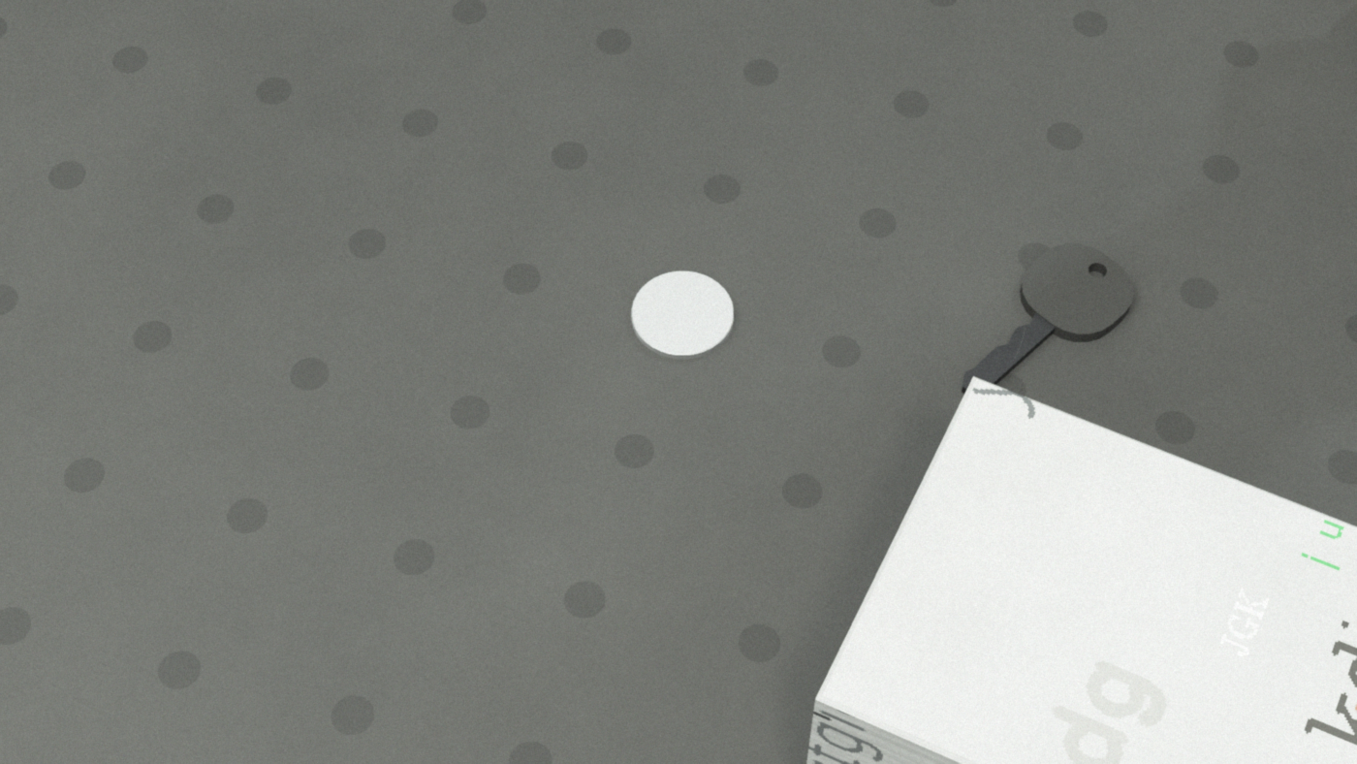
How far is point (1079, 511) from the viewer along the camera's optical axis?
14.15 inches

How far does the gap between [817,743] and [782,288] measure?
0.455ft

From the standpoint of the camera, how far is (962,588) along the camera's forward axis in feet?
1.154

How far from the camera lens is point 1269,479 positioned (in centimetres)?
44.3

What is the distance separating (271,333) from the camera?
0.461m

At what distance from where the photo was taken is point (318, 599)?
427 millimetres

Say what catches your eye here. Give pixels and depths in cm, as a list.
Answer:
- key [1061, 305]: 46.2 cm

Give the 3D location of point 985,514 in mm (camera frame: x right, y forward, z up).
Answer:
(51, 359, -22)

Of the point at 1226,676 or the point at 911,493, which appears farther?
the point at 911,493

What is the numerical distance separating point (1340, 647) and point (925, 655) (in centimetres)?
6.6

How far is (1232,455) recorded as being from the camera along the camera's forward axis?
1.463 feet

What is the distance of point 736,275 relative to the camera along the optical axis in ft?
1.542

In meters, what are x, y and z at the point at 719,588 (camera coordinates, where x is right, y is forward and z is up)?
(0.008, 0.428, -0.041)

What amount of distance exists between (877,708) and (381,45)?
23.3 centimetres

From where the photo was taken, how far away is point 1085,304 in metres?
0.462

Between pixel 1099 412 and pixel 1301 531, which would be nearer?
pixel 1301 531

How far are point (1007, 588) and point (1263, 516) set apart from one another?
0.045m

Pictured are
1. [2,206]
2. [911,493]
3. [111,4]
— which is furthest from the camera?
[111,4]
